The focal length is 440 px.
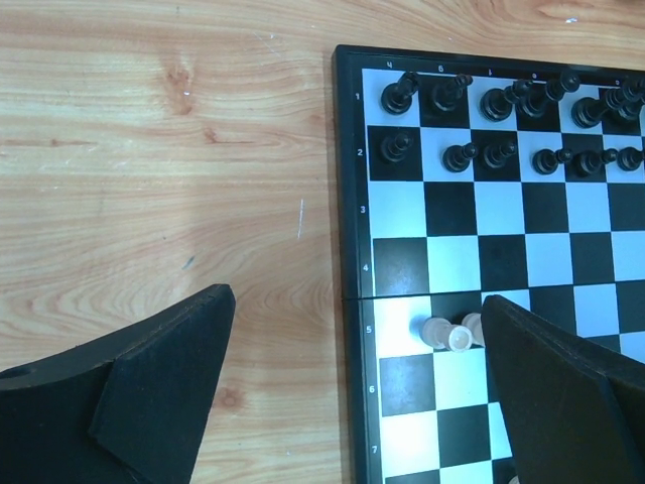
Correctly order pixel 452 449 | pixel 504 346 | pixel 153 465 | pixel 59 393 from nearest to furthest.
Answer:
pixel 59 393, pixel 153 465, pixel 504 346, pixel 452 449

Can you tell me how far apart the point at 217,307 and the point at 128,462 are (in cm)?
5.5

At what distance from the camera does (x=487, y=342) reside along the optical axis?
0.138 metres

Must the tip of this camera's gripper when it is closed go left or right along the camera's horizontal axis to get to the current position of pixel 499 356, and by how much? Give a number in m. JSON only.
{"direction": "right", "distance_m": 0.041}

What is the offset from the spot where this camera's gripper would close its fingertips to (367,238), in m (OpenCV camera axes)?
(0.013, -0.022, 0.087)

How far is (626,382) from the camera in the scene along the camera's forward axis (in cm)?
6.9

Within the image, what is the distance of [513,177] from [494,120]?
0.036 m

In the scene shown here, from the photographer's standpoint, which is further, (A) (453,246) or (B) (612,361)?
(A) (453,246)

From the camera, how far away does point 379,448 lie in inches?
8.93

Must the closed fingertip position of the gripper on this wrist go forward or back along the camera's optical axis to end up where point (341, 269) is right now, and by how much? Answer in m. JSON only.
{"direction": "forward", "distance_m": 0.098}

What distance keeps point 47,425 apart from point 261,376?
6.98 inches

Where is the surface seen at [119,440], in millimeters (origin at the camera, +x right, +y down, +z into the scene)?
(-38, 37, 83)

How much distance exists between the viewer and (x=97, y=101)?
0.235m

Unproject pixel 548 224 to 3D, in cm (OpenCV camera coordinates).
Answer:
(13.8, -1.1, 25.3)

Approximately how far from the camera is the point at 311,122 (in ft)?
0.828

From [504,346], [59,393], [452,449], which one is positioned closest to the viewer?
[59,393]

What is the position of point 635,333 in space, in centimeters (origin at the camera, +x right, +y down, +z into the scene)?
(19.8, 5.8, 25.7)

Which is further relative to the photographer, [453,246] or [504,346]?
[453,246]

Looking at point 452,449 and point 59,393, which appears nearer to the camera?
point 59,393

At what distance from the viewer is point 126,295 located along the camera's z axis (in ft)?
0.752

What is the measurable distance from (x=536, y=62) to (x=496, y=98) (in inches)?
1.93

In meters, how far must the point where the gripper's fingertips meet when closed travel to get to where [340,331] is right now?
0.101

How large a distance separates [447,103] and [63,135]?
20.4 centimetres

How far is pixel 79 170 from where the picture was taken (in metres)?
0.231

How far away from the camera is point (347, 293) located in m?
0.234

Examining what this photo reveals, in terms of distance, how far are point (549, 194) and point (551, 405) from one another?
0.650 feet

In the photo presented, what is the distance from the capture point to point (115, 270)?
22.9cm
